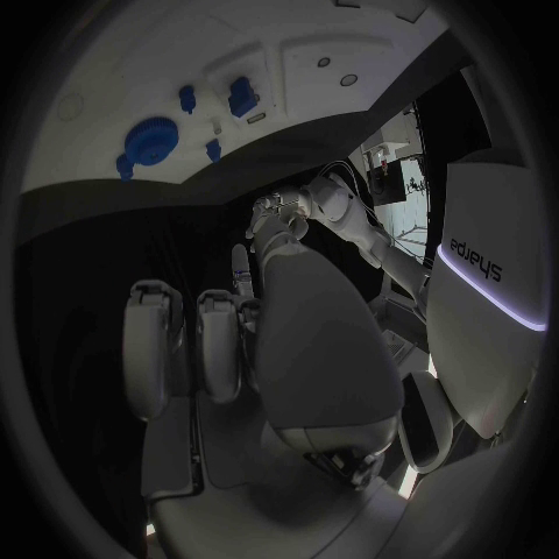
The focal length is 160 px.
Query: Quick sanity check: the spot at pixel <199, 182> more than 0.19 meters out from the camera?
(A) No (B) Yes
Result: B
Query: I'm trying to tell which is farther from the camera, the spot at pixel <372, 283> or the spot at pixel <397, 315>.
(A) the spot at pixel <372, 283> (B) the spot at pixel <397, 315>
Result: B
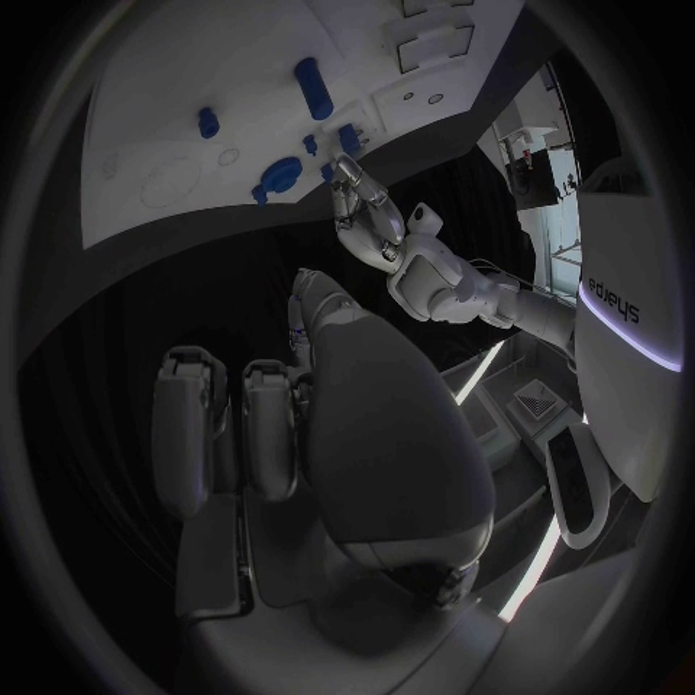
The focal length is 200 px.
Query: Quick sanity check: the spot at pixel <420, 335> more than 2 meters out from the camera?
(A) Yes (B) No
Result: B
Query: I'm trying to tell which is farther from the camera, the spot at pixel <249, 194> or the spot at pixel <411, 193>.
(A) the spot at pixel <249, 194> (B) the spot at pixel <411, 193>
Result: B
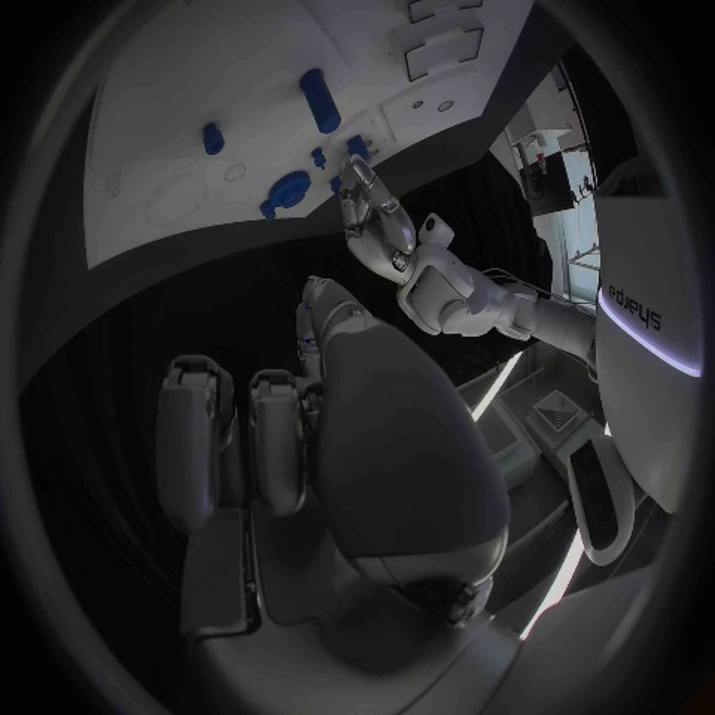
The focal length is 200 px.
Query: Quick sanity check: the spot at pixel <239, 237> more than 0.57 meters out from the camera?
(A) Yes (B) No
Result: B
Query: I'm trying to tell which is farther from the camera, the spot at pixel <411, 209> or the spot at pixel <510, 464>.
(A) the spot at pixel <510, 464> (B) the spot at pixel <411, 209>
Result: A
